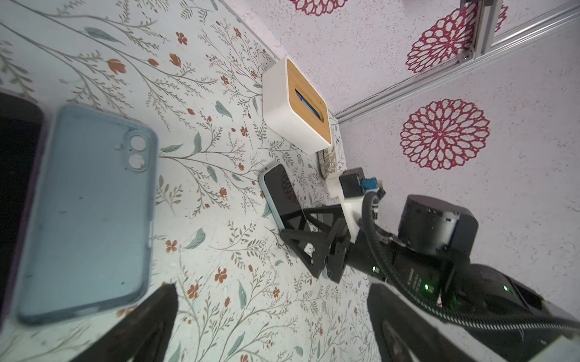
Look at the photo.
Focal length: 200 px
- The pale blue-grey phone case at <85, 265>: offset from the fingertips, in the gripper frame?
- Left by 142 mm, down by 34 mm, forward by 46 mm
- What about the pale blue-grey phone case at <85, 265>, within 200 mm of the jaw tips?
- Yes
